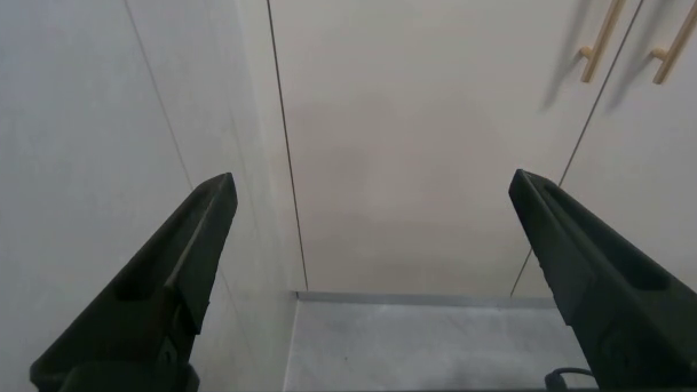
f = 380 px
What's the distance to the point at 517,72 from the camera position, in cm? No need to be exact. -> approximately 40 centimeters
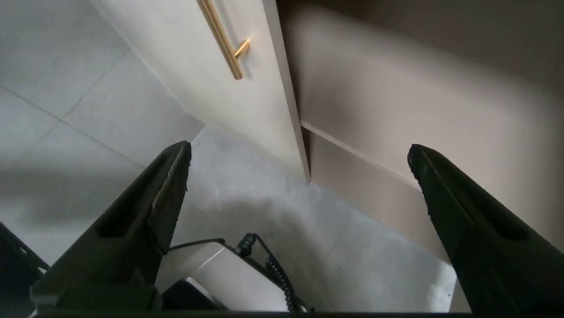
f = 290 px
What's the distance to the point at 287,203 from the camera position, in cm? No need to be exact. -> approximately 82 centimeters
